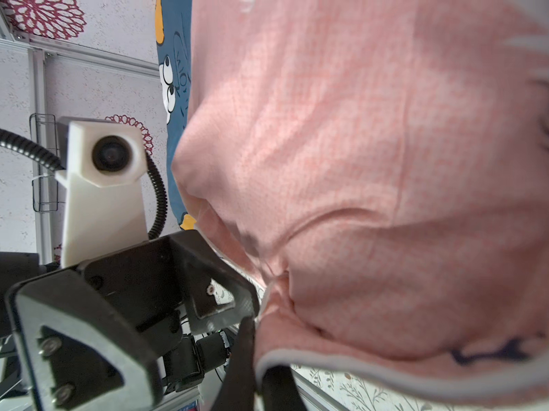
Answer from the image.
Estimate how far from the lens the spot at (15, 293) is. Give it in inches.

4.1 inches.

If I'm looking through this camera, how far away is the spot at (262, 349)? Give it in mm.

74 millimeters.

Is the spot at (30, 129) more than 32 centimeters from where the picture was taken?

Yes.

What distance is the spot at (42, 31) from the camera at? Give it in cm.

56.1 centimeters.

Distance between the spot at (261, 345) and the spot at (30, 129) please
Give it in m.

0.840 meters.

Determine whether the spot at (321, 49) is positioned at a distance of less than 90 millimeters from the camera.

Yes.

